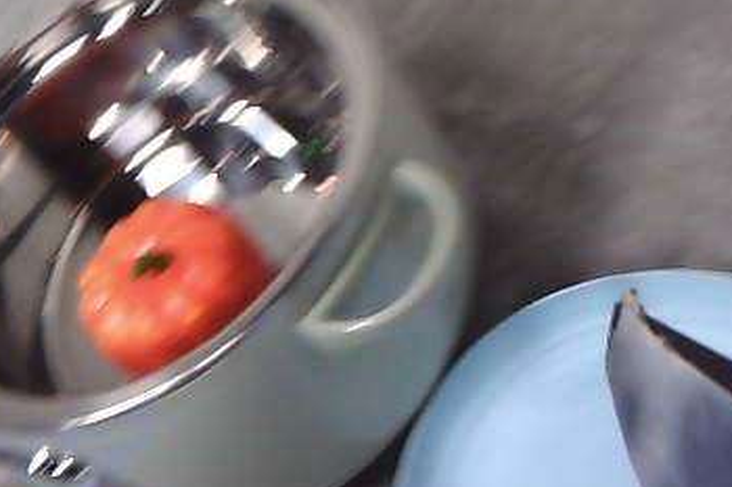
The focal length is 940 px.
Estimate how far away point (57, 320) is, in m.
0.490
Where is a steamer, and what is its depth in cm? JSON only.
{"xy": [218, 339], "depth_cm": 31.4}
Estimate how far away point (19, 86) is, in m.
0.473
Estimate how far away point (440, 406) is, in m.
0.384
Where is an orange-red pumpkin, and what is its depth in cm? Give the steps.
Location: (170, 281)
Endpoints: (88, 336), (236, 224)
Apparent size = sqrt((236 - 88)^2 + (336 - 224)^2) = 186 px
Physical size ≈ 7.7 cm
Depth = focal length * physical size / apparent size = 940 * 7.7 / 186 = 38.9 cm
